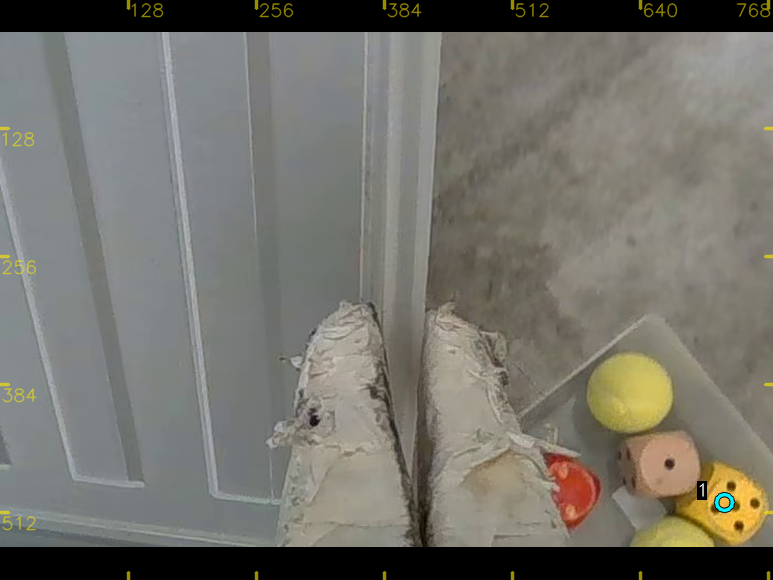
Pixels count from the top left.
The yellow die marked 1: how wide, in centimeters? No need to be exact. Approximately 5 centimeters.
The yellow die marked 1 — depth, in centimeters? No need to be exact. I'd say 54 centimeters.
